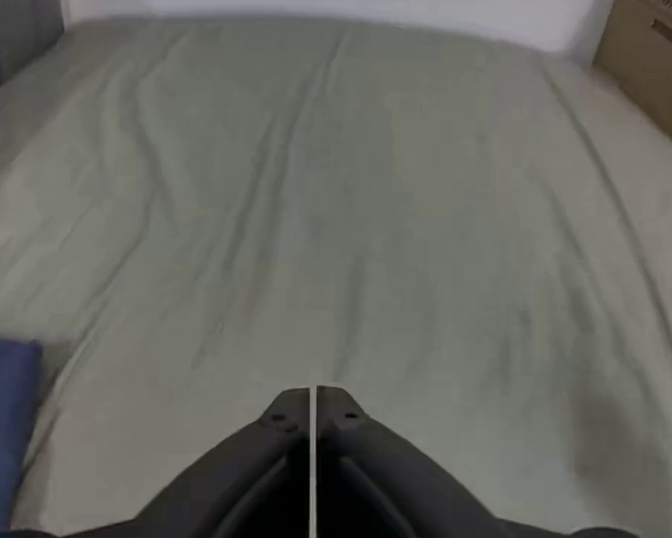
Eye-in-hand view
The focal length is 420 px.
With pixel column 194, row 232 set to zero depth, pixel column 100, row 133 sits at 93 mm.
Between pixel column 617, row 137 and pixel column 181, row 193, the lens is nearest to pixel column 181, row 193.
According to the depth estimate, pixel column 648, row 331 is 381 mm from the camera.
